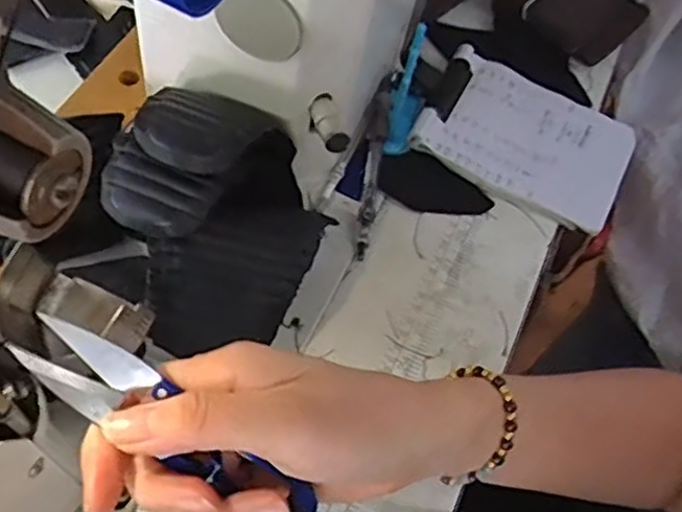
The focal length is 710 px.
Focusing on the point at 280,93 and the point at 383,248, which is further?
the point at 383,248

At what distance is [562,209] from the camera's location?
477 millimetres

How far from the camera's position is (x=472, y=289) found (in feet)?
1.483

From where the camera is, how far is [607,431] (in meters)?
0.335

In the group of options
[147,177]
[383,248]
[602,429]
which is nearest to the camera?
[602,429]

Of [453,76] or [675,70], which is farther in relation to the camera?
[675,70]

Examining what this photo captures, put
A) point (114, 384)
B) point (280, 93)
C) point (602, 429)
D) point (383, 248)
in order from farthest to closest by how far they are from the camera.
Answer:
point (383, 248)
point (280, 93)
point (602, 429)
point (114, 384)

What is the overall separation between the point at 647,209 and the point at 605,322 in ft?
0.405

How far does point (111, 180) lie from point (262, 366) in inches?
6.93

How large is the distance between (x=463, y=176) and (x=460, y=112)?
4.9 centimetres

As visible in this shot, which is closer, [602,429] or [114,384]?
[114,384]

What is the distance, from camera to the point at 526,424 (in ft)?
1.083

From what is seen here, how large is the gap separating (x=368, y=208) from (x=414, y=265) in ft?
0.157

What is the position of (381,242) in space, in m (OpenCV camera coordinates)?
(0.027, -0.009, 0.463)

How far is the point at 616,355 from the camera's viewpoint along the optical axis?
679mm

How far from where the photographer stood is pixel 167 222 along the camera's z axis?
0.365 metres

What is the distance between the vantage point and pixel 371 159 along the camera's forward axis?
48.3cm

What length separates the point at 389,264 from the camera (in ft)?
1.501

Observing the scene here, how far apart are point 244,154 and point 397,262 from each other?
0.132 m

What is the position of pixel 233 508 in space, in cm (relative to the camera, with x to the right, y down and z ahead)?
(-3.7, 8.6, 24.2)

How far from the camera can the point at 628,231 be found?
603 mm

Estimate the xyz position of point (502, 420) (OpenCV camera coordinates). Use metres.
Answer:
(0.066, 0.067, 0.288)

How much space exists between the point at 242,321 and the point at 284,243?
0.048m
